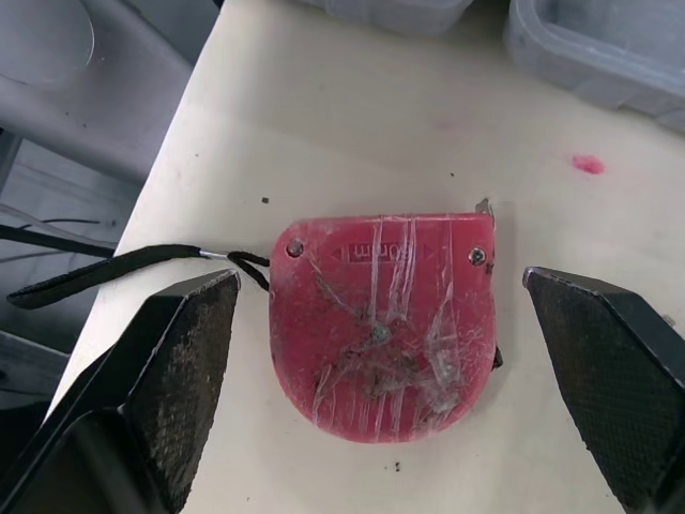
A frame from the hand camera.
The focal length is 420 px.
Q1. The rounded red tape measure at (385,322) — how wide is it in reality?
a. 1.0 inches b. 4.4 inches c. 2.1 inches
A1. c.

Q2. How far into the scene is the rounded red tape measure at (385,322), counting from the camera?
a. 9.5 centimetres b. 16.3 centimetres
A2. a.

